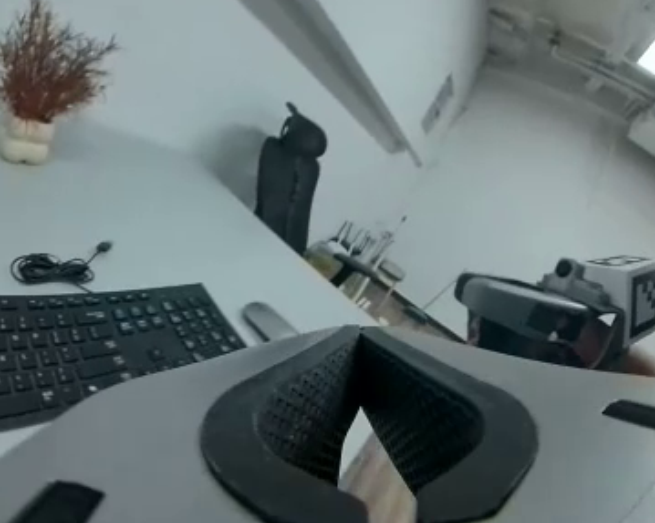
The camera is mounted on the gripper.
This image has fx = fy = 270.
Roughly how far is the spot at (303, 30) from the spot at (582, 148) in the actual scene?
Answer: 305.0 centimetres
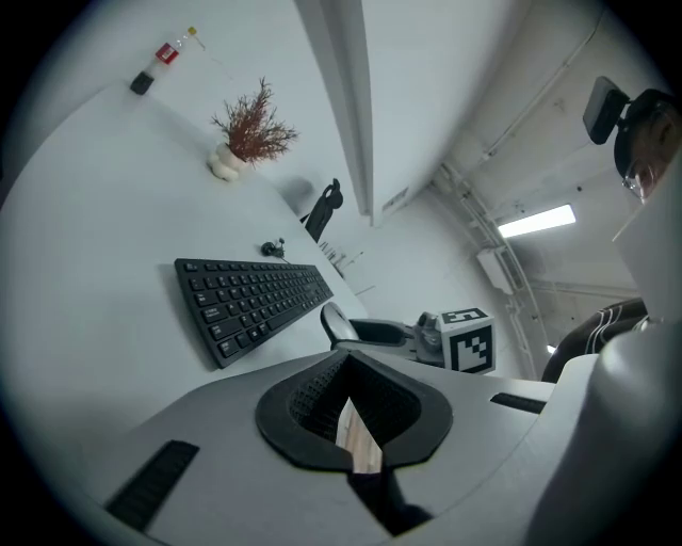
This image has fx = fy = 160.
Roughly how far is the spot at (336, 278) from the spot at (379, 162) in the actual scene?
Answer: 114.7 centimetres
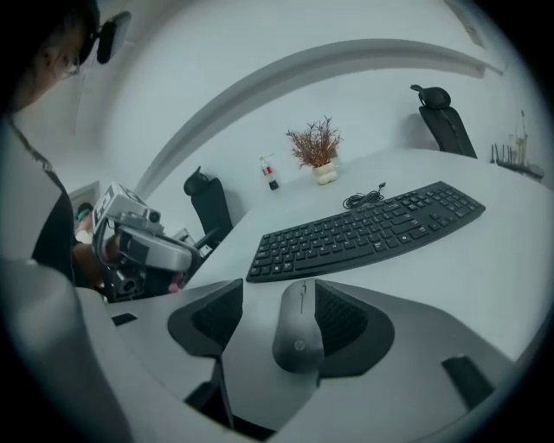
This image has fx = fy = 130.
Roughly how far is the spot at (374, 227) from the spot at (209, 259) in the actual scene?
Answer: 41.8 centimetres
